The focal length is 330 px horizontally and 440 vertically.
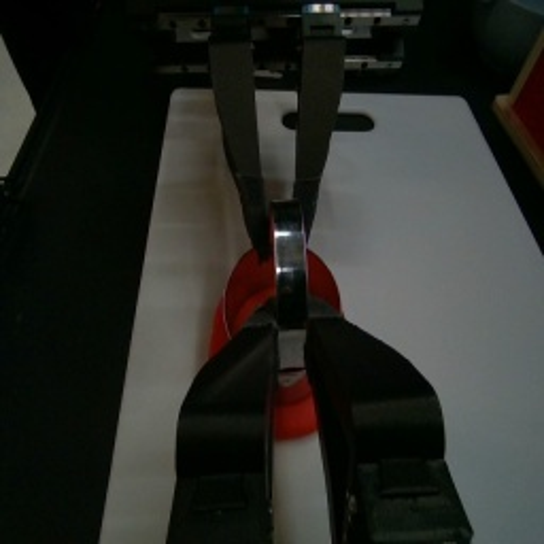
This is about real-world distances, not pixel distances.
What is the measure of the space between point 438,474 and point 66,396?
0.19 meters

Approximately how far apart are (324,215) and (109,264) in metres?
0.16

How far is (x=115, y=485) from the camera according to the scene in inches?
6.50

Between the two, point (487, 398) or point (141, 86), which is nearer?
point (487, 398)

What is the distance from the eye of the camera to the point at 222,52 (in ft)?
0.56

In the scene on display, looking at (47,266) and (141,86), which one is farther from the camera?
(141,86)

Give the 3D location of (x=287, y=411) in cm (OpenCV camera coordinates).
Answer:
(0.8, 5.5, 17.5)

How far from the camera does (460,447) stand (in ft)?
0.61

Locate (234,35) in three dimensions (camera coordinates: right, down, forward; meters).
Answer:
(-0.019, -0.092, 0.172)

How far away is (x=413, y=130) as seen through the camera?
0.31 metres

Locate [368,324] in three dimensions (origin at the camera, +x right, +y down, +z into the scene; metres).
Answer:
(0.064, 0.025, 0.218)

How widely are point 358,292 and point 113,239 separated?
174mm

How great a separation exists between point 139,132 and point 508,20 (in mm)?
342

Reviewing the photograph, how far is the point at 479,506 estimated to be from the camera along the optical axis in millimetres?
174

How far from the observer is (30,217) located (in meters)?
0.24

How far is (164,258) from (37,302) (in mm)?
80

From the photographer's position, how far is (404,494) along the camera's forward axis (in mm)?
67

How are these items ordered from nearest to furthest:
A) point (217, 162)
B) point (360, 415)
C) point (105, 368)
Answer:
point (360, 415) < point (105, 368) < point (217, 162)

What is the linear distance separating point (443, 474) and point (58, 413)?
189 mm

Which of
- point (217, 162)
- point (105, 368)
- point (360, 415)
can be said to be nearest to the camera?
point (360, 415)

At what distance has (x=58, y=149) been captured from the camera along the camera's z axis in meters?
0.27

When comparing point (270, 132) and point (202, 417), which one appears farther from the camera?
point (270, 132)

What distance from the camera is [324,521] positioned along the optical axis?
0.537ft
